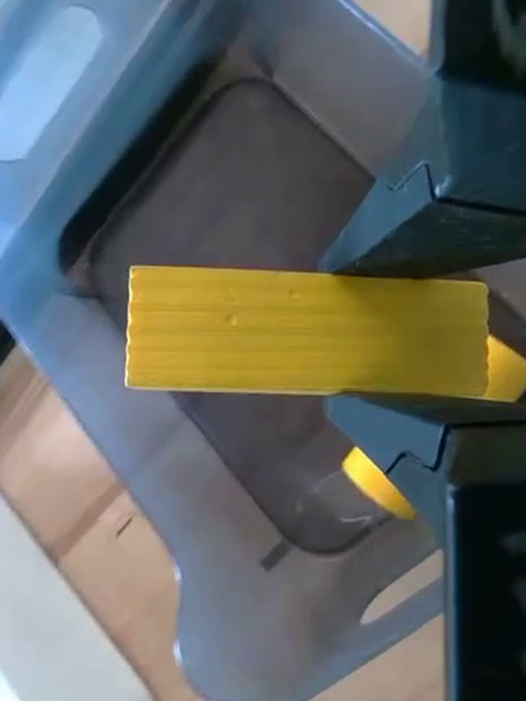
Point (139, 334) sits 9.5 centimeters from the camera.
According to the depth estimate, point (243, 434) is 20.9 centimeters from the camera.
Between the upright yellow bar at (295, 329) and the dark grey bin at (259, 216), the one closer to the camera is the upright yellow bar.
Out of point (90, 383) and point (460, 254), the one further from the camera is point (90, 383).
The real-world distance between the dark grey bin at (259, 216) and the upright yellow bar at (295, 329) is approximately 12.8 centimeters.
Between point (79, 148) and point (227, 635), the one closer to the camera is point (227, 635).
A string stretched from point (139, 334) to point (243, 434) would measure 12.1 centimeters.
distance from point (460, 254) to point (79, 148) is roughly 17.4 centimeters
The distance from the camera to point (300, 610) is 16.3 centimeters.
